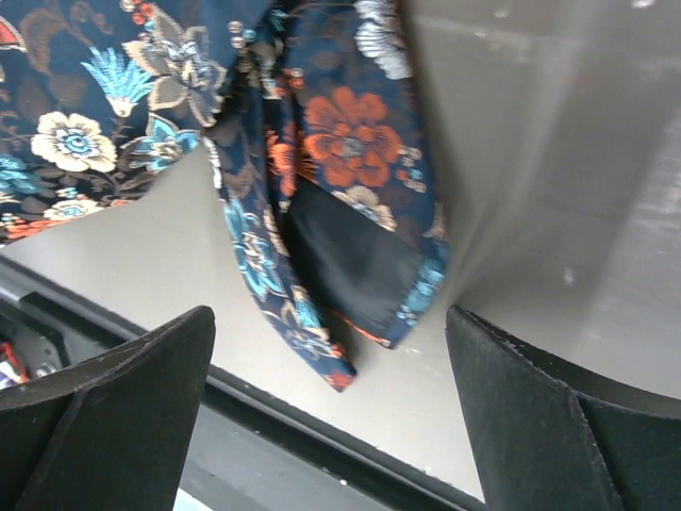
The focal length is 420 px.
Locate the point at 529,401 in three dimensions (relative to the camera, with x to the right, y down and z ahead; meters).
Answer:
(0.040, 0.030, 0.087)

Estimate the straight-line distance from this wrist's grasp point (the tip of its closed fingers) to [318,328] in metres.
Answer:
0.014

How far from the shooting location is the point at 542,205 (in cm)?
12.1

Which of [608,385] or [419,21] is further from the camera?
[419,21]

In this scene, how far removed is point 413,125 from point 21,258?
0.972 ft

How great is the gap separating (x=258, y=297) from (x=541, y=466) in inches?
4.55

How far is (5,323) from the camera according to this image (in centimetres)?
32.2

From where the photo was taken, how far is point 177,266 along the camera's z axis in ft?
0.693

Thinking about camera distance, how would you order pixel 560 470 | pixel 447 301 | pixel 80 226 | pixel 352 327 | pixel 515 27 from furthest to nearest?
pixel 80 226 → pixel 352 327 → pixel 447 301 → pixel 515 27 → pixel 560 470

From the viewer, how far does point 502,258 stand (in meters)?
0.133

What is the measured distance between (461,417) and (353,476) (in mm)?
92

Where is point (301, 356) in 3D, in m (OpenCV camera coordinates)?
(-0.017, 0.043, 0.183)

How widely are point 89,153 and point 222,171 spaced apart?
47 millimetres

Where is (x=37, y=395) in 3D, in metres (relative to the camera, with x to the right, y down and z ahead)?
(-0.052, 0.023, 0.071)

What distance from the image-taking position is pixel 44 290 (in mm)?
313

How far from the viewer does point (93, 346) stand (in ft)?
0.965

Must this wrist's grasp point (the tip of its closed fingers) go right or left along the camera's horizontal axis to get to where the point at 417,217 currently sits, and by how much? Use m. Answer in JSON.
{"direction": "right", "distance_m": 0.027}

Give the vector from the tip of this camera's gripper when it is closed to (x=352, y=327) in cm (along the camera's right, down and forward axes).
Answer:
(0.9, 0.8, 2.6)

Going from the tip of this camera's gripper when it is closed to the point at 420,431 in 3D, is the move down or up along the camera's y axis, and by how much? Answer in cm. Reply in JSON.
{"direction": "down", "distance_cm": 5.7}

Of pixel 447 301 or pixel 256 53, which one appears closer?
pixel 256 53

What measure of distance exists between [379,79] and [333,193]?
0.037 m

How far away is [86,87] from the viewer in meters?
0.132

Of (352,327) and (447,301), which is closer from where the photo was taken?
(447,301)

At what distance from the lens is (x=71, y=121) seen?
13.9cm

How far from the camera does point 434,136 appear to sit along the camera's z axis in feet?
0.413

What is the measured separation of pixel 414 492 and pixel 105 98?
228mm

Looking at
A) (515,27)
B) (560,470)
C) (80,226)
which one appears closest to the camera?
(560,470)
